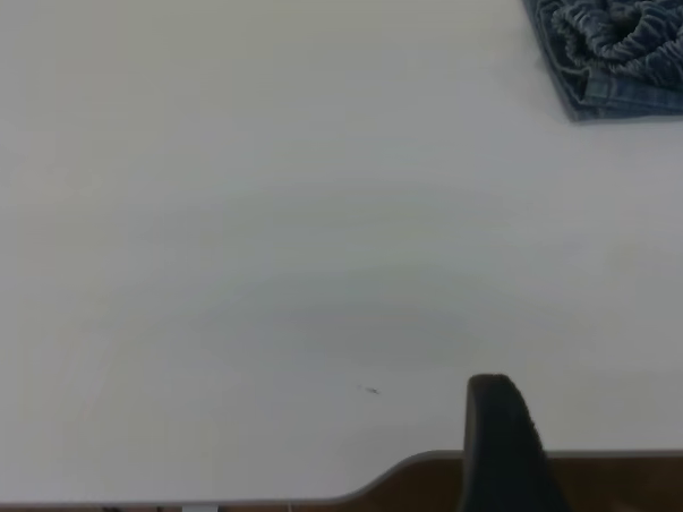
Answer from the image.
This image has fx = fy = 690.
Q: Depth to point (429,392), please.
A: Estimated at 39.1 centimeters.
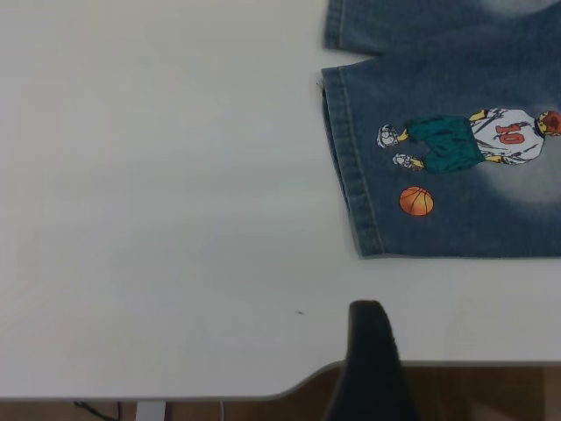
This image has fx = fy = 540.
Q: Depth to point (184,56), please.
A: Estimated at 52.5 centimeters.
